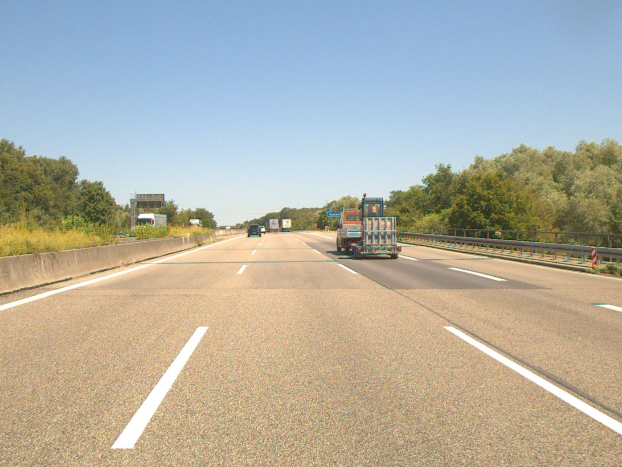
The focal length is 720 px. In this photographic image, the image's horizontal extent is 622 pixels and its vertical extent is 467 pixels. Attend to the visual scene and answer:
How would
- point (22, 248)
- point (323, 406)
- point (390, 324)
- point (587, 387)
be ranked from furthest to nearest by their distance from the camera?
point (22, 248) → point (390, 324) → point (587, 387) → point (323, 406)

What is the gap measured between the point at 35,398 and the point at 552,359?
18.6ft

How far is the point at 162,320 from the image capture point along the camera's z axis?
38.5ft

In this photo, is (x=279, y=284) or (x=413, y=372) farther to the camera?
(x=279, y=284)

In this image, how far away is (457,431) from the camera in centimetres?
556

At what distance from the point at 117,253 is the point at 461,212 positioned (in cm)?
3625

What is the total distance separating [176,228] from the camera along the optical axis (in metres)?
56.1

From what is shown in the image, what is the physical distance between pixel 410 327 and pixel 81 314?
5.69m

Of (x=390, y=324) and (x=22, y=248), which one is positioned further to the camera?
(x=22, y=248)

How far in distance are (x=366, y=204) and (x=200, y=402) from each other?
26.9 meters

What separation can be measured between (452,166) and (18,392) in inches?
2860

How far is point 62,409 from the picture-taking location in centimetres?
606

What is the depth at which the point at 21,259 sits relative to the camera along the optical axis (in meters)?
17.3

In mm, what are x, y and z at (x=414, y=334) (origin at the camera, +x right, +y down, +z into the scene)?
(1493, 1386, 10471)

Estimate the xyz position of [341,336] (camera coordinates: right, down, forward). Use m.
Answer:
(0.43, 1.38, 10.12)

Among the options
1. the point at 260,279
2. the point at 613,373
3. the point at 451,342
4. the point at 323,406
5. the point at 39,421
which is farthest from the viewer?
the point at 260,279

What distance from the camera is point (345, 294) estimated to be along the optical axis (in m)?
16.1

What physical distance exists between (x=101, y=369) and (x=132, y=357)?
2.50ft

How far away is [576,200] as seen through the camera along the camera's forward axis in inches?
3146

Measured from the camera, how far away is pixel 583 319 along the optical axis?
39.7ft

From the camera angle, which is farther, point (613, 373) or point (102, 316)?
point (102, 316)

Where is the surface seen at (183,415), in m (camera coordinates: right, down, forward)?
(-1.04, 1.41, 5.87)

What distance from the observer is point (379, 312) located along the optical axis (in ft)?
42.5
